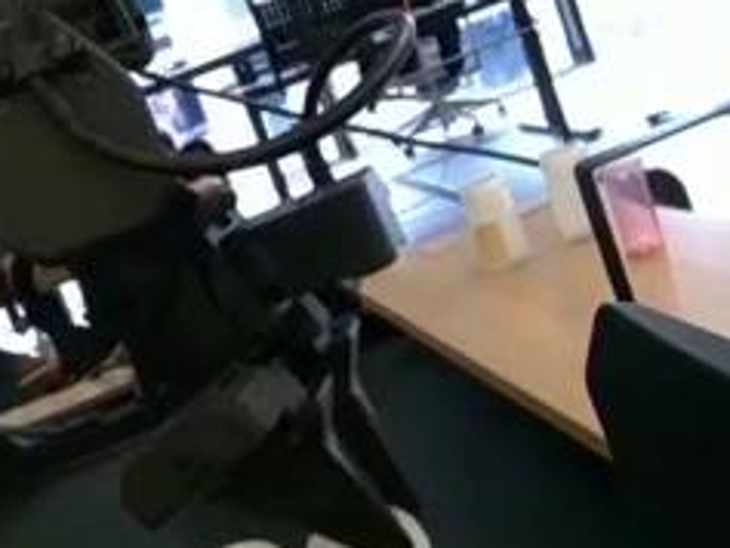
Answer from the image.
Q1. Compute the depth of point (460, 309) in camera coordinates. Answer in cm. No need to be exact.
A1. 66cm

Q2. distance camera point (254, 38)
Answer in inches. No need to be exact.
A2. 148in

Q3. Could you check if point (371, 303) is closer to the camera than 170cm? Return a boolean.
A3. true

